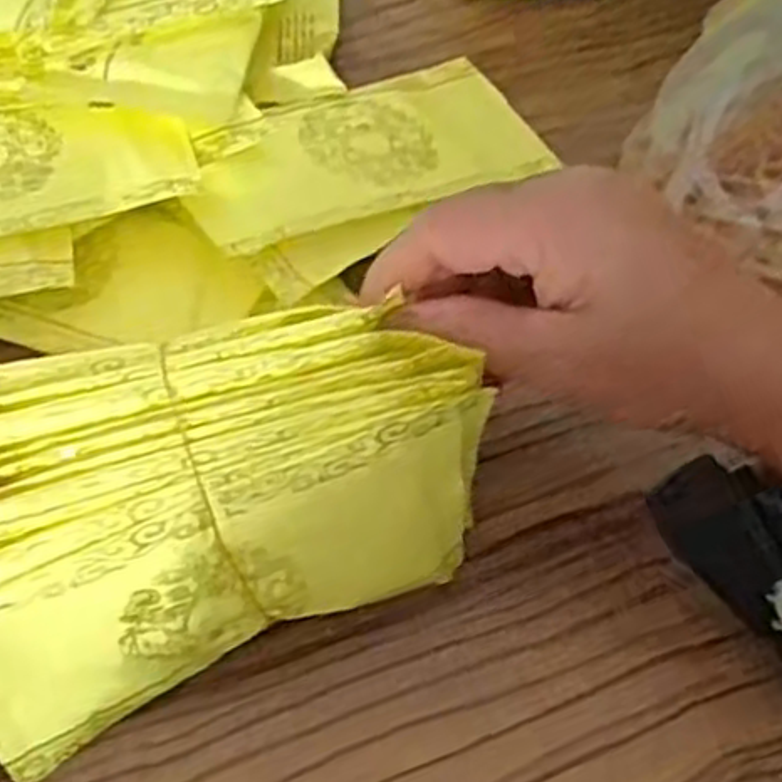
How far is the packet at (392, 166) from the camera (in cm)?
45.9
